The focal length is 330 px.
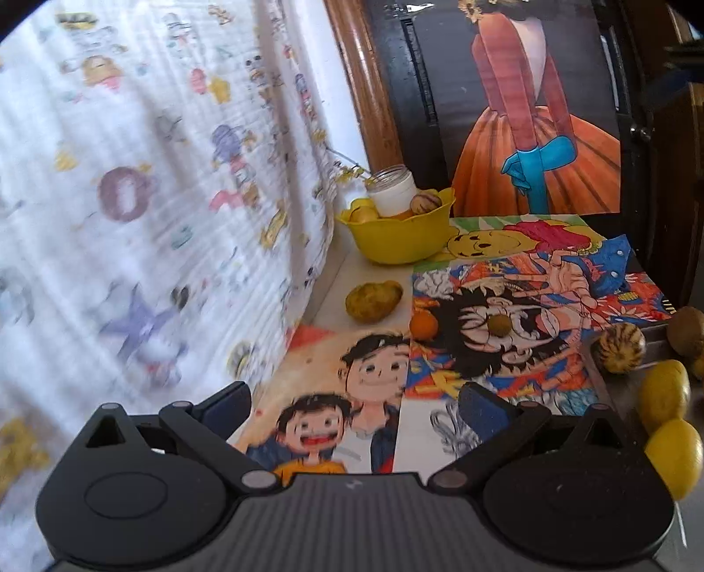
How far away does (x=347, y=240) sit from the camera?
2.091 ft

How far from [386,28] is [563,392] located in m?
0.916

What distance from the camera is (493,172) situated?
0.806 m

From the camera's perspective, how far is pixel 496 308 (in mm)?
392

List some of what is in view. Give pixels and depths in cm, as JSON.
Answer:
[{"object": "small brown fruit", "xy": [499, 324], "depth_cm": 33.9}, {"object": "striped fruit", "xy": [618, 347], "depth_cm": 22.7}, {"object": "yellow-brown fruit", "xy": [374, 302], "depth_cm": 40.8}, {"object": "painted orange dress", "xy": [490, 163], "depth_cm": 79.3}, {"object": "white jar", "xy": [391, 193], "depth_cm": 50.2}, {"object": "yellow bowl", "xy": [396, 240], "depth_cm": 51.1}]

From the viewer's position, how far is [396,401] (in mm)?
298

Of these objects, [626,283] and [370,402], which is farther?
[626,283]

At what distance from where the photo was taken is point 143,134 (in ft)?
0.506

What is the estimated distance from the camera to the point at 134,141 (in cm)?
14.9

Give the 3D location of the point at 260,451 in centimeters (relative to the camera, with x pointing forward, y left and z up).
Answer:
(27.4, 8.8, -13.6)

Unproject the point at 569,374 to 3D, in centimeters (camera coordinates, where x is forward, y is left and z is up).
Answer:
(26.7, -21.2, -6.8)

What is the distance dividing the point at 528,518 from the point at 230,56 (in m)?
0.370

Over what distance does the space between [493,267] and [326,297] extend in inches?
10.20

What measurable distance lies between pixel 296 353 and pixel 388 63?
0.784m

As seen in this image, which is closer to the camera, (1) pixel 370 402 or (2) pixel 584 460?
(2) pixel 584 460

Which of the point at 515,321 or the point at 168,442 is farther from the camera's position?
the point at 515,321

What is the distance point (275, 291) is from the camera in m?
0.306

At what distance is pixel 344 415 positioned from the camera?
30.1 cm
